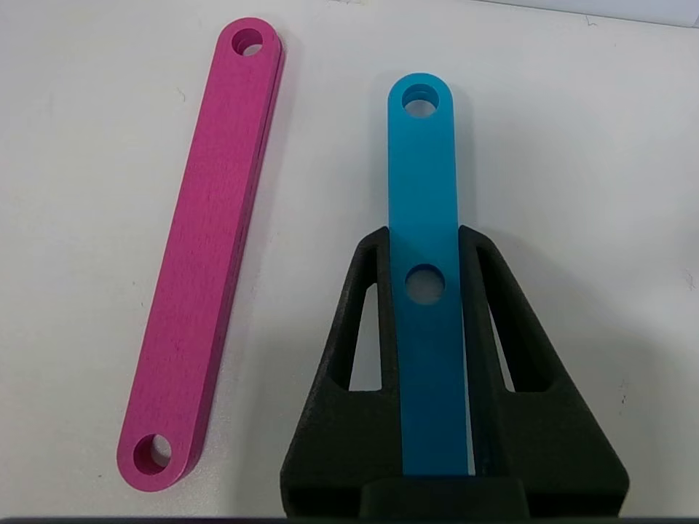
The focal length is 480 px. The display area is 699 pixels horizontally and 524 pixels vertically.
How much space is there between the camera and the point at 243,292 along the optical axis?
122 millimetres

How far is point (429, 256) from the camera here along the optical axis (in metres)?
0.12

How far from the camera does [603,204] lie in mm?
115

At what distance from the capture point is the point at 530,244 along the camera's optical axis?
0.378 ft

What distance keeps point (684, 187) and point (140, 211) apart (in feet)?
0.47

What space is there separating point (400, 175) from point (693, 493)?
0.10 meters

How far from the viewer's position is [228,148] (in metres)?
0.13

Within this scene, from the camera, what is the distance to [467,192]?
0.12m

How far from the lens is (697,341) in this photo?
106 millimetres

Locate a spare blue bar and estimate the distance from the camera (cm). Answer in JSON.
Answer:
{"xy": [423, 182], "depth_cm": 12.2}

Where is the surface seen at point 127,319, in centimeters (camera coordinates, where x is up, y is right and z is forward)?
(-1.5, -5.6, 12.5)

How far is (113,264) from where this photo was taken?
0.423 feet

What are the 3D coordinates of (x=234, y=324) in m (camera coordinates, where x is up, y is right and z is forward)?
(-0.016, -0.028, 0.120)

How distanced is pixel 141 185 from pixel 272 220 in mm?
39

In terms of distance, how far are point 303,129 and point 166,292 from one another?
5.5cm

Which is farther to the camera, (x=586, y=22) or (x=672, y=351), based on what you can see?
(x=586, y=22)
